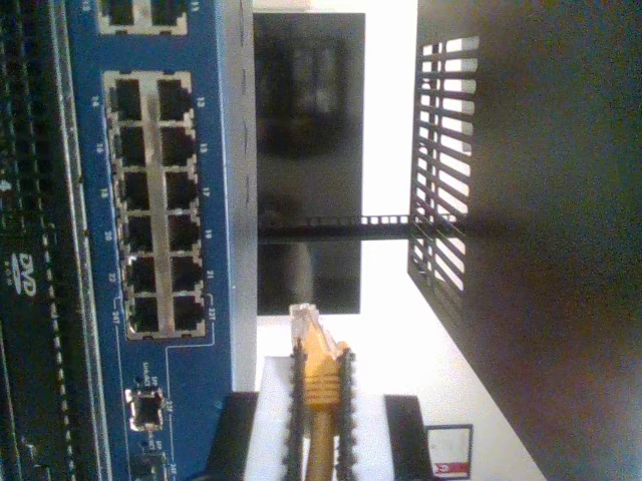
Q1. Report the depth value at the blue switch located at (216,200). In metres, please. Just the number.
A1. 0.198

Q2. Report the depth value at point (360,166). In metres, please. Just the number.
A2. 2.046

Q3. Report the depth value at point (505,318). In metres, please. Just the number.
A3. 0.363

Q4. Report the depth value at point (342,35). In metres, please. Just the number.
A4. 1.948

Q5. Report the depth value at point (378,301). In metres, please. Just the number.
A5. 2.673

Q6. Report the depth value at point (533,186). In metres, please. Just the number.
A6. 0.322

